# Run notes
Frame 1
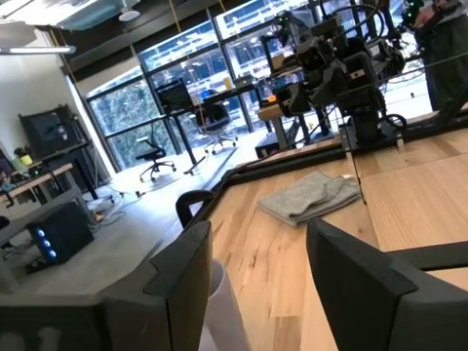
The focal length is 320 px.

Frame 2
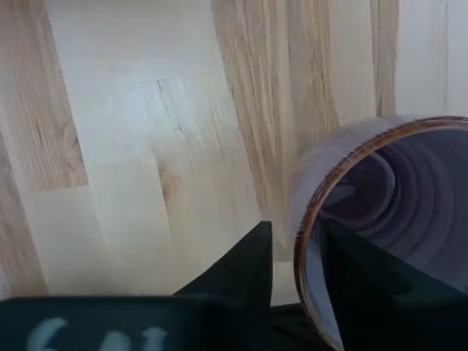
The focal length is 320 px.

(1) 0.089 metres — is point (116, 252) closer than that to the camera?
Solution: no
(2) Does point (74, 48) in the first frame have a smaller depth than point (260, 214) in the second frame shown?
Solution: no
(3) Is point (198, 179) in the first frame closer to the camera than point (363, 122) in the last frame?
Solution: no
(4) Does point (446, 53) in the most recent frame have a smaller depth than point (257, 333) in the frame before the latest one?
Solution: yes
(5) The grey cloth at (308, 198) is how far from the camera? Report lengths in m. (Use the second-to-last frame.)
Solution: 0.57 metres
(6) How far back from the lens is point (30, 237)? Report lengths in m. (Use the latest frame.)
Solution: 0.22 metres
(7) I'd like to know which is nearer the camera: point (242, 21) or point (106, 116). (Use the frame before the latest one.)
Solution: point (242, 21)
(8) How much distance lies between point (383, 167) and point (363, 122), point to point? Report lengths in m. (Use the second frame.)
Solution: 0.03 metres
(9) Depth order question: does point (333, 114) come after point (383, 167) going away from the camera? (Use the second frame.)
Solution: yes
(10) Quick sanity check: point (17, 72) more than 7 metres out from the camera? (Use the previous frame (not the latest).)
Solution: no
